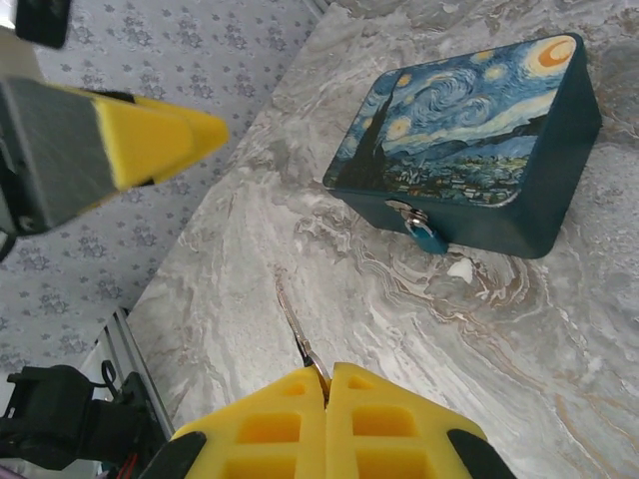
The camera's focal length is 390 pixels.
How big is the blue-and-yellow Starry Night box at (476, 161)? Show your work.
Real size: about 19.5 cm
Opposite edges: (331, 192), (595, 136)
Apparent size = sqrt((595 - 331)^2 + (192 - 136)^2) = 270 px
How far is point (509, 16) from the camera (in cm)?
39.8
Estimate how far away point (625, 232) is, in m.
0.237
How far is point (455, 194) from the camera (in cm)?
24.1
